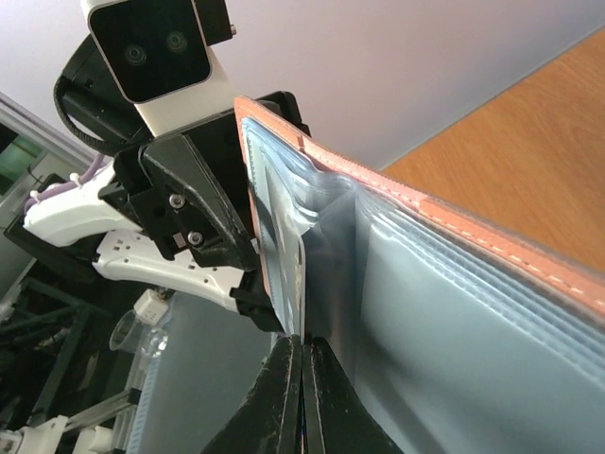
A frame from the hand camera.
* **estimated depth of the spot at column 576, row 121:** 18.0 inches
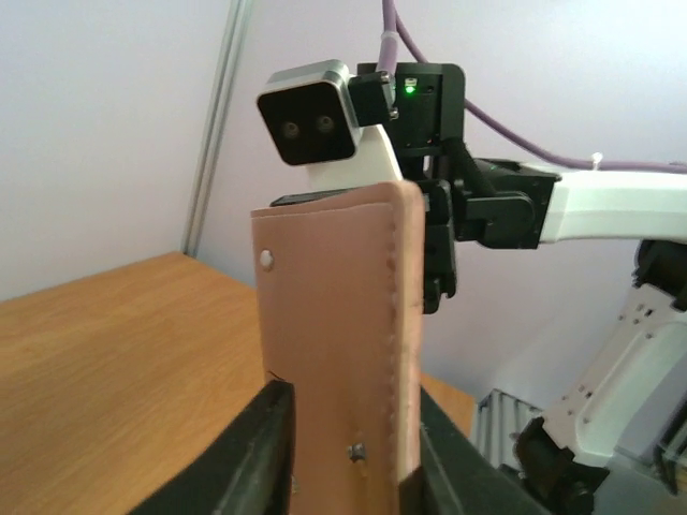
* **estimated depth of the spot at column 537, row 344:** 30.4 inches
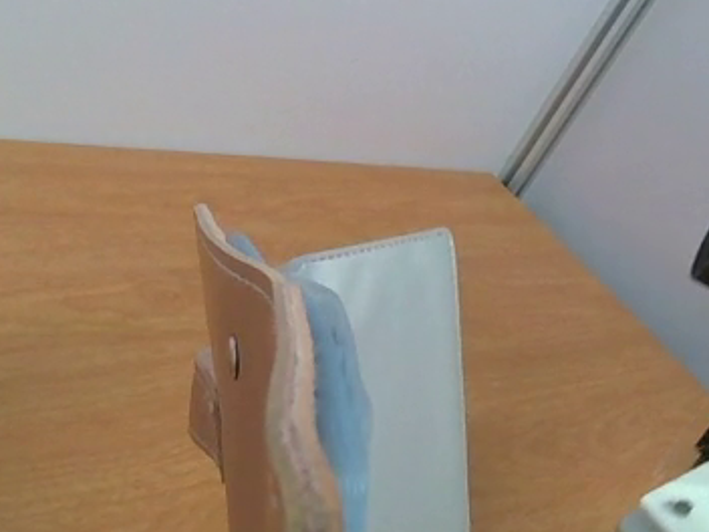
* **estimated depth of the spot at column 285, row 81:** 27.7 inches
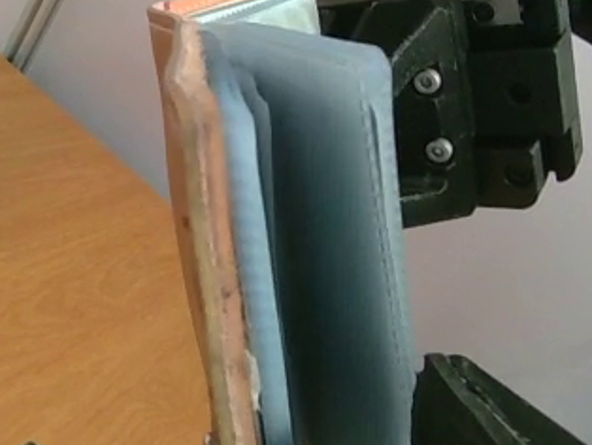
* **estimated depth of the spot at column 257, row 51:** 4.0 inches
